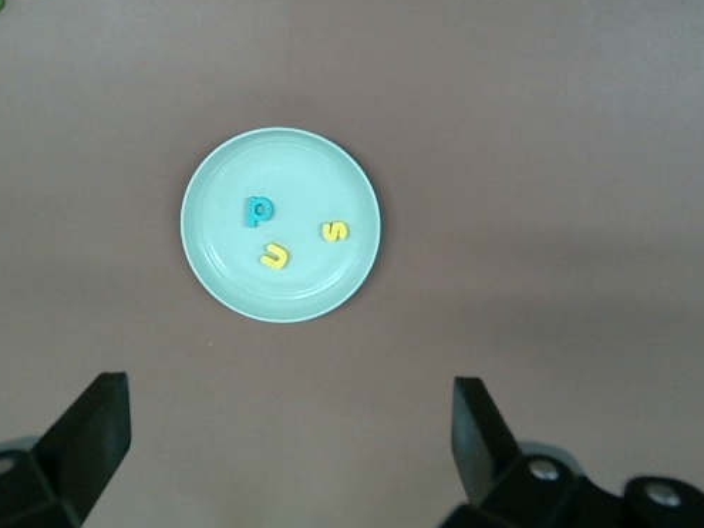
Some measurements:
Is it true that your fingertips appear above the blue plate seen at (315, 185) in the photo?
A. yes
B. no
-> B
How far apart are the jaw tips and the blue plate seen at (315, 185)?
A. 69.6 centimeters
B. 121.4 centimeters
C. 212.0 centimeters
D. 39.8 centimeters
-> D
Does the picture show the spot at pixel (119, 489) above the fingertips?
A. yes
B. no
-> B
